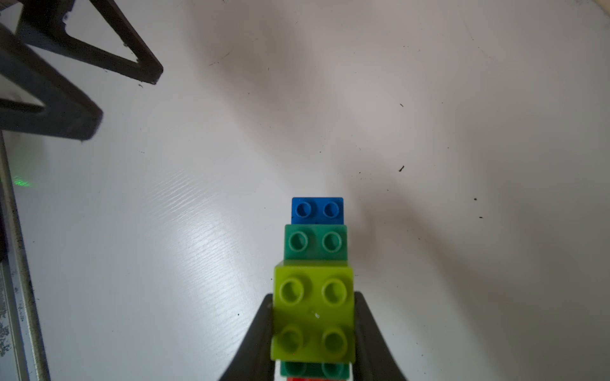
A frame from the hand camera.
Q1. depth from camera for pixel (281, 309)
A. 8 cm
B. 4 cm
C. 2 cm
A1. A

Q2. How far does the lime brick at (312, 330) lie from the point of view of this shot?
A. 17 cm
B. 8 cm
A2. B

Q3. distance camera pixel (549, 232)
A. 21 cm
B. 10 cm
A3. A

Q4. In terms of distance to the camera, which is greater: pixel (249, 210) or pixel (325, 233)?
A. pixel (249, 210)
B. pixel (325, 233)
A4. A

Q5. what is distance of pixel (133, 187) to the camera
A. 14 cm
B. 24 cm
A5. B

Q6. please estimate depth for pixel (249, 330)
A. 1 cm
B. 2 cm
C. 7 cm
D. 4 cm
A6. C

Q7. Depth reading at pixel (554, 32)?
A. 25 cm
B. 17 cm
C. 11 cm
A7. A

